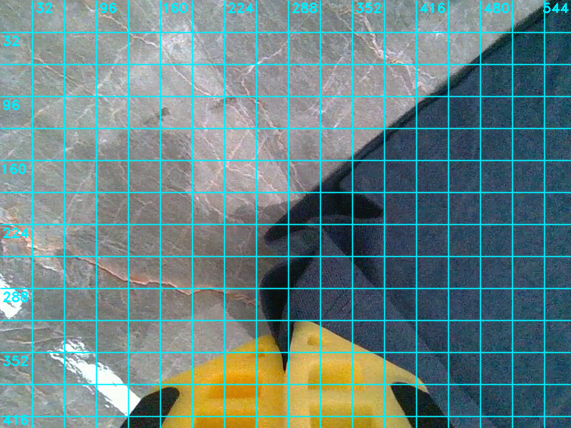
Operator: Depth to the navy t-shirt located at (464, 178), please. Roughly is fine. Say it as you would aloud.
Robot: Seven inches.
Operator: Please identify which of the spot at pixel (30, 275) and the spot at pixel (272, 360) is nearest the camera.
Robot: The spot at pixel (272, 360).
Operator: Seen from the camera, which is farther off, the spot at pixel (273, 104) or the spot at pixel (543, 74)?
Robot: The spot at pixel (543, 74).
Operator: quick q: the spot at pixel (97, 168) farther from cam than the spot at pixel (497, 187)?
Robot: Nope.
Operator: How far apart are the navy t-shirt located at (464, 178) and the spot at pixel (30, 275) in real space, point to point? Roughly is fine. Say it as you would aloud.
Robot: Seven inches.
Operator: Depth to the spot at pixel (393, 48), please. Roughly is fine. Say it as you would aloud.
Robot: Six inches.
